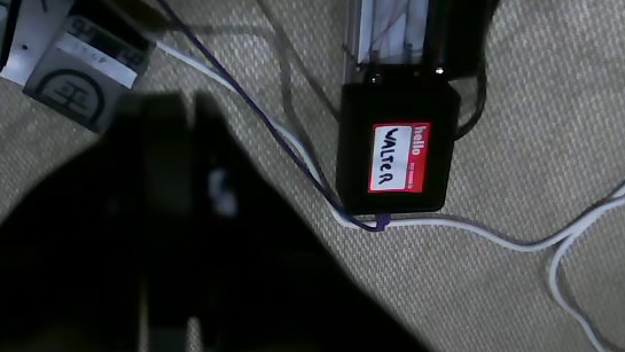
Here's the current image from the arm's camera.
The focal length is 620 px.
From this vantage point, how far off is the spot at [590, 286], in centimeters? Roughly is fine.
approximately 87 centimeters
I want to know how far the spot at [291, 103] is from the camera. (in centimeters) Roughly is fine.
approximately 63 centimeters
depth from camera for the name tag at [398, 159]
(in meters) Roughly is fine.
approximately 0.60 meters
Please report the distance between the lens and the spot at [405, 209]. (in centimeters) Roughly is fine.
approximately 62 centimeters
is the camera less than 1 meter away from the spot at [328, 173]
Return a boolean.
true
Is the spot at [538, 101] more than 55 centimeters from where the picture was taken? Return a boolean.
true
